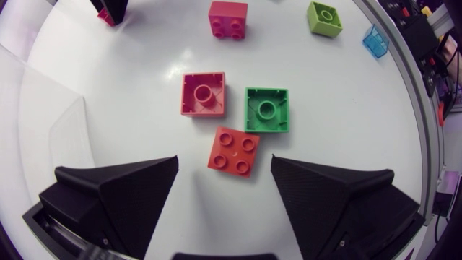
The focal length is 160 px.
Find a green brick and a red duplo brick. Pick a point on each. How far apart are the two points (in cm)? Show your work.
Green brick: at (267, 100), depth ≈ 12.3 cm
Red duplo brick: at (234, 146), depth ≈ 11.6 cm
Difference in the image plane ≈ 4.3 cm
Depth difference = 12.3 - 11.6 = 0.7 cm
Total distance = √(difference in the image plane² + depth difference²) = √(4.3² + 0.7²) = 4.4 cm
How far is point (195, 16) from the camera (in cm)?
15.1
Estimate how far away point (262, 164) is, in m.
0.128
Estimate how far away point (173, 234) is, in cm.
12.5
